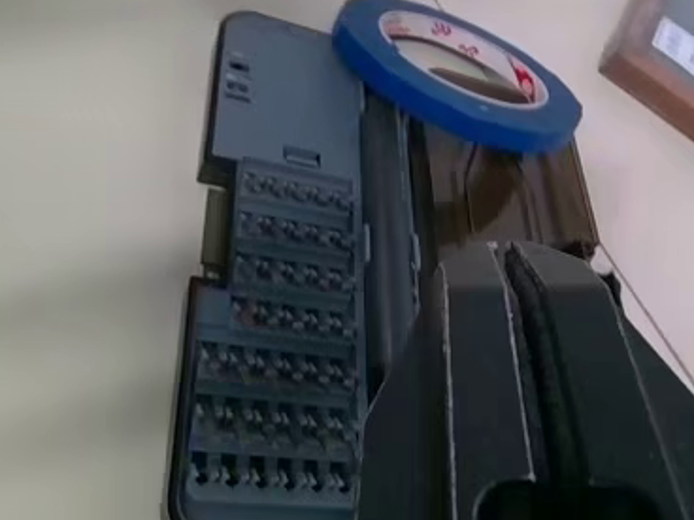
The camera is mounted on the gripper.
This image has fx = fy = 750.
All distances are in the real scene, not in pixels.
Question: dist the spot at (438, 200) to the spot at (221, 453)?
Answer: roughly 0.121 m

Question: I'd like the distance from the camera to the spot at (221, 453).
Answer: roughly 0.209 m

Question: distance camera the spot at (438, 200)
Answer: roughly 0.275 m

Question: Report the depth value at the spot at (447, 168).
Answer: roughly 0.284 m

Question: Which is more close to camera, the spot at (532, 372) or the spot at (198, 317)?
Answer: the spot at (532, 372)

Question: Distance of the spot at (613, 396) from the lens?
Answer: roughly 0.062 m

